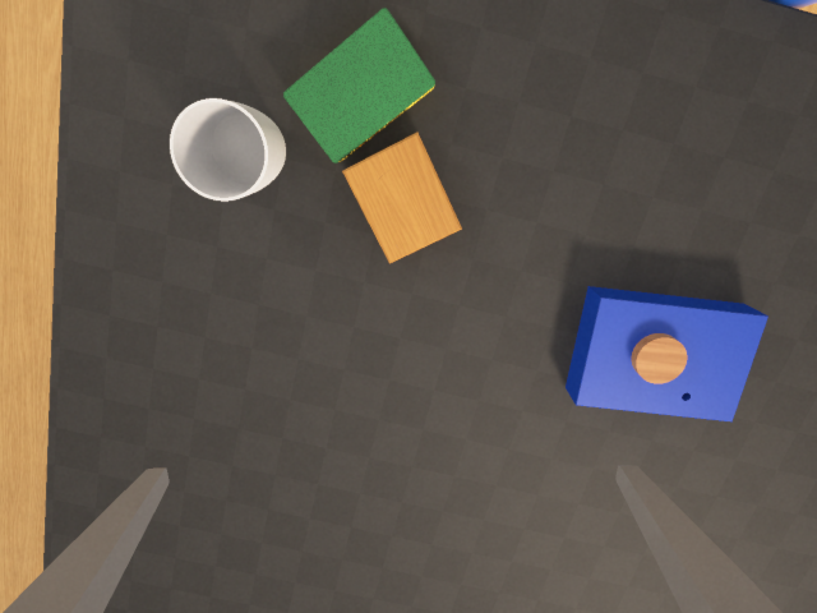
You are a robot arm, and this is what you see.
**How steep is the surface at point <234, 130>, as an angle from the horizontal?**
~0°.

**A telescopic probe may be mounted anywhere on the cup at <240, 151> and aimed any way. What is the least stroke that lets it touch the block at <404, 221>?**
~4.3 cm.

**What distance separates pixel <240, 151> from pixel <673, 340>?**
~34.6 cm.

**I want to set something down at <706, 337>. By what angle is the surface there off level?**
~0°.

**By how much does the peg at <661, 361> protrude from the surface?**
~0.9 cm.

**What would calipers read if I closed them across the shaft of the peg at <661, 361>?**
~3.8 cm.

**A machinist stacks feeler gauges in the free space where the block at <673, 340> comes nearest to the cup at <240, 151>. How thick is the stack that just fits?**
~25.0 cm.

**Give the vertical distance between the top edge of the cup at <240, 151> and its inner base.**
~5.7 cm.

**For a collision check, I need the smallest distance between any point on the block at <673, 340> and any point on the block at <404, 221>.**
~11.5 cm.

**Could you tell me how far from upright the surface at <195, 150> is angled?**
~3°.

